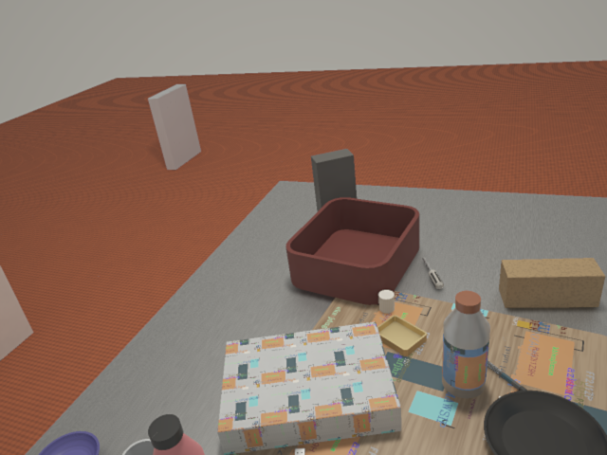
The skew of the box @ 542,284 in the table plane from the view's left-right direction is 8°.
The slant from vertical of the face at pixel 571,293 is 0°.
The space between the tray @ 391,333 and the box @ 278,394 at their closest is 0.007 m.
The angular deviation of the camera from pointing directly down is 61°.
